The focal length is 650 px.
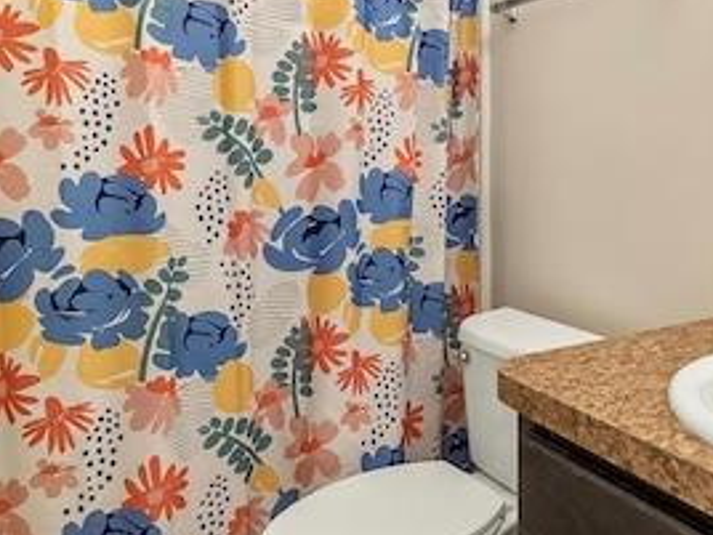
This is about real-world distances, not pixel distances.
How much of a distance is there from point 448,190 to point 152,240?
0.67 m

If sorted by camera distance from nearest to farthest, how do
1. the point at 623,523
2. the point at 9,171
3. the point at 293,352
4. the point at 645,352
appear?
the point at 623,523 → the point at 645,352 → the point at 9,171 → the point at 293,352

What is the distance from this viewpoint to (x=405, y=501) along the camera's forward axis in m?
1.31

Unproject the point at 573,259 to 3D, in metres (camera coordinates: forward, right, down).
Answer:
(1.38, 0.49, -0.02)

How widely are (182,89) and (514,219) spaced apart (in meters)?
0.81

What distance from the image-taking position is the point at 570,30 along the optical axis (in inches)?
52.2

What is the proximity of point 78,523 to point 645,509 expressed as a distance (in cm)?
108

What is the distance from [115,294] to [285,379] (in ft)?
1.26

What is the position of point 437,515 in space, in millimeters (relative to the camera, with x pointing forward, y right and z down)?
(1244, 166, 454)

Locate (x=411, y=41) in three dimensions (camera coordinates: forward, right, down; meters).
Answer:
(1.48, 0.14, -0.53)

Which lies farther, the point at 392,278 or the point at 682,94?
the point at 392,278

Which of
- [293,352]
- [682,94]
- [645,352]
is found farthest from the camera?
[293,352]

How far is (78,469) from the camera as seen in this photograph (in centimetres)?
133

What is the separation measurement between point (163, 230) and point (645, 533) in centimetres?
102

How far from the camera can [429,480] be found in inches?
54.1

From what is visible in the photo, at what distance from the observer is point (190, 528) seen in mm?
1426

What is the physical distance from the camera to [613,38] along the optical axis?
1206mm

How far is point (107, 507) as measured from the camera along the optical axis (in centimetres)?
135

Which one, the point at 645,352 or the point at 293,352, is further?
the point at 293,352

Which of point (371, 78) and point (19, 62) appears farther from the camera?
point (371, 78)

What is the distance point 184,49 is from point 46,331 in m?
0.56

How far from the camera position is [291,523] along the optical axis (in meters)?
1.28

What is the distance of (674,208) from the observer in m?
1.09
